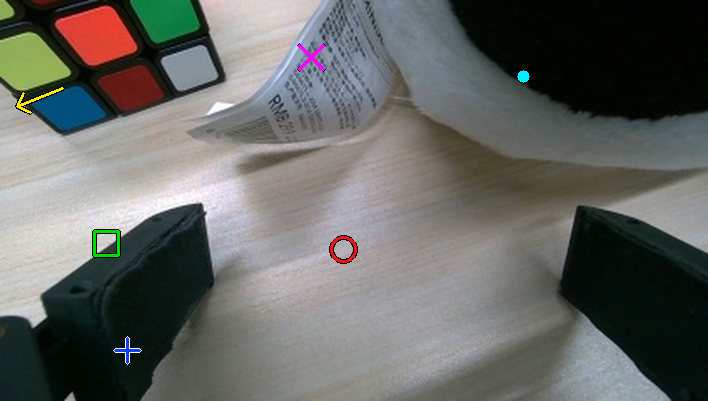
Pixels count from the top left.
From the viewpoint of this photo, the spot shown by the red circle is 4 inches away.
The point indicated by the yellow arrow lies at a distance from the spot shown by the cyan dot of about 6 inches.
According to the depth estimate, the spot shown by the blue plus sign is 2 inches from the camera.
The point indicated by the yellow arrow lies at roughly 5 inches from the camera.
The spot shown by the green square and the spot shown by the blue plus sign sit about 2 inches from each other.
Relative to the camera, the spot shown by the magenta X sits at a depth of 3 inches.
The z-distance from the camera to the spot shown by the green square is 4 inches.
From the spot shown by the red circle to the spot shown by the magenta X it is 2 inches.
